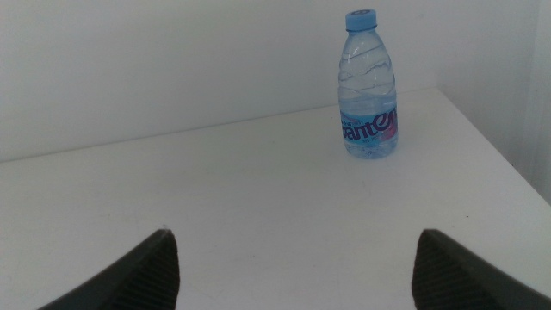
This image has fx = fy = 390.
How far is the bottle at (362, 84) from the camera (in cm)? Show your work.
True size ~ 6.0 cm
Opposite edges: (339, 86), (394, 82)
Size in pixels = sqrt((394 - 339)**2 + (86 - 82)**2) = 55 px
Depth = focal length * true size / size in pixels = 390 * 6.0 / 55 = 42.5 cm
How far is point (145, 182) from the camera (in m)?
0.520
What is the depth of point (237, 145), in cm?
56.7
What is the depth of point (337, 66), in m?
0.592
